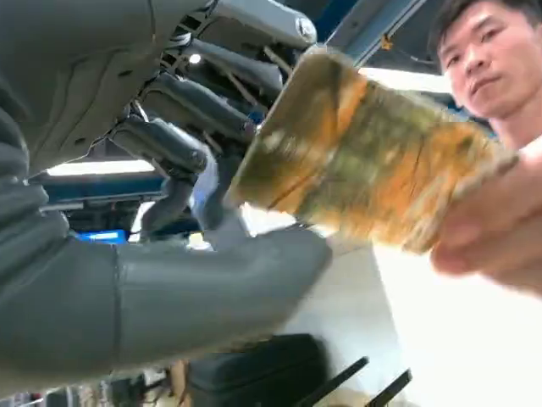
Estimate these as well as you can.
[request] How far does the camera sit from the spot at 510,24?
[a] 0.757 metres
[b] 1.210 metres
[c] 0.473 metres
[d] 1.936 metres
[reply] [c]
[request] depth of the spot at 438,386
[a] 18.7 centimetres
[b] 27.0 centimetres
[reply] [b]
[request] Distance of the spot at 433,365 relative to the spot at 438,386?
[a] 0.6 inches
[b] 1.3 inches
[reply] [a]
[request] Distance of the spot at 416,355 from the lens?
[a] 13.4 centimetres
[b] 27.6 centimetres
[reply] [b]
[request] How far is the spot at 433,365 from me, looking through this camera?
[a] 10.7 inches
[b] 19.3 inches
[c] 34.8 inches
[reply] [a]
